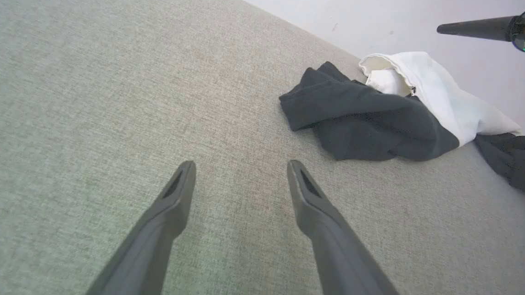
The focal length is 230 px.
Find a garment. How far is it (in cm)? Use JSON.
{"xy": [372, 125], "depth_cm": 18.1}
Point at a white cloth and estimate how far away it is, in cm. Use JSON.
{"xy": [474, 119], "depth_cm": 26.6}
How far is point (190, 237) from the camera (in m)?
0.12
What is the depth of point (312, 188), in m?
0.09
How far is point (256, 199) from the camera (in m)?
0.14
